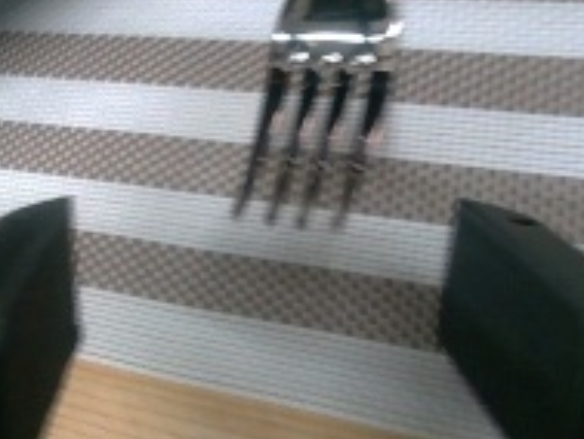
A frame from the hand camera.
Q1. Taking depth into account, what's the distance between pixel <329, 174> and the fork tines near <322, 81>? [m] Answer in a sentence.
A1. As the crow flies, pixel <329, 174> to the fork tines near <322, 81> is 0.019 meters.

Q2. Pixel <369, 239> — depth? [m] Answer in a sentence.
A2. The camera depth at pixel <369, 239> is 0.127 meters.

Q3. Let me know the depth of the fork tines near <322, 81>. [m] Answer in a sentence.
A3. The distance between the lens and the fork tines near <322, 81> is 0.135 meters.

Q4. Pixel <465, 227> — depth? [m] Answer in a sentence.
A4. By my estimate, pixel <465, 227> is 0.094 meters from the camera.

Q5. Depth comparison between pixel <38, 23> and pixel <329, 174>: which is farther? Answer in a sentence.
A5. Between pixel <38, 23> and pixel <329, 174>, the one lying at greater depth is pixel <38, 23>.

